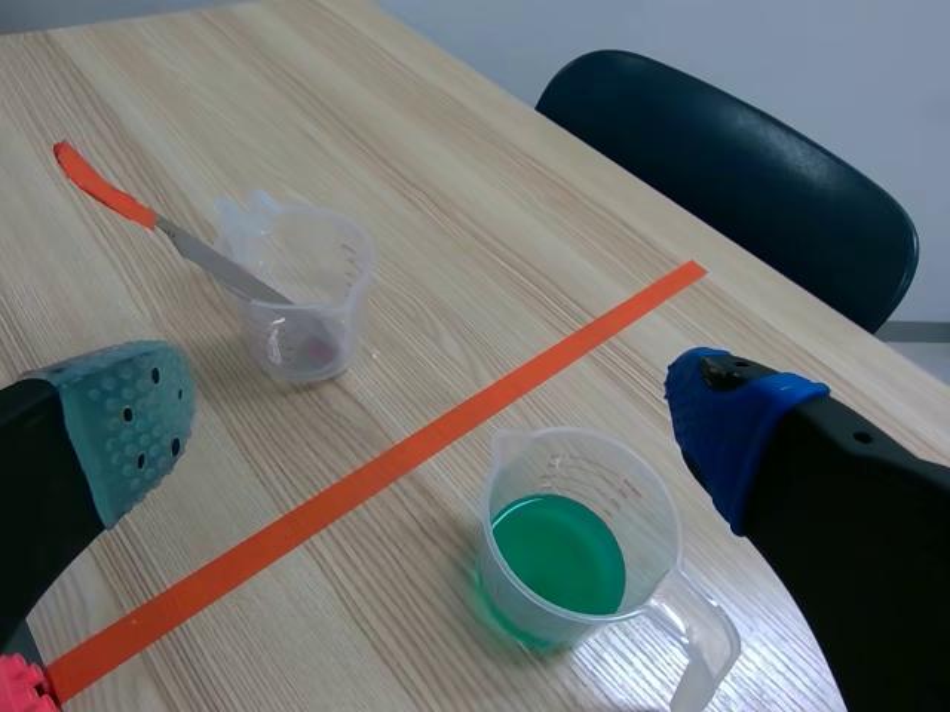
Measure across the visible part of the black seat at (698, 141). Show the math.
Actual span ≈ 41.3 cm
Edge pixels: (576, 60), (909, 282)
Span in the image = sqrt((909 - 576)^2 + (282 - 60)^2) = 400 px
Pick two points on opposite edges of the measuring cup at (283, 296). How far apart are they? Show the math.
Actual span ≈ 10.8 cm
Edge pixels: (269, 372), (301, 206)
Span in the image = sqrt((301 - 269)^2 + (372 - 206)^2) = 169 px
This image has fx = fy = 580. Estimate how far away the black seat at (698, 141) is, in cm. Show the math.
Distance = focal length * actual span / span in the image = 580 * 41.3 / 400 = 59.9 cm
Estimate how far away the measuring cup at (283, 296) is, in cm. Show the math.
Distance = focal length * actual span / span in the image = 580 * 10.8 / 169 = 37.1 cm
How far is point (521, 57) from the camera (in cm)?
90.9
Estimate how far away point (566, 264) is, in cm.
50.8
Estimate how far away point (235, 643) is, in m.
0.284
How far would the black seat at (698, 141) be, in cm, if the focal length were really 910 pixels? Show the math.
Distance = focal length * actual span / span in the image = 910 * 41.3 / 400 = 94.0 cm
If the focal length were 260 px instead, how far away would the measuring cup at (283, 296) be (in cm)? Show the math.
Distance = focal length * actual span / span in the image = 260 * 10.8 / 169 = 16.6 cm
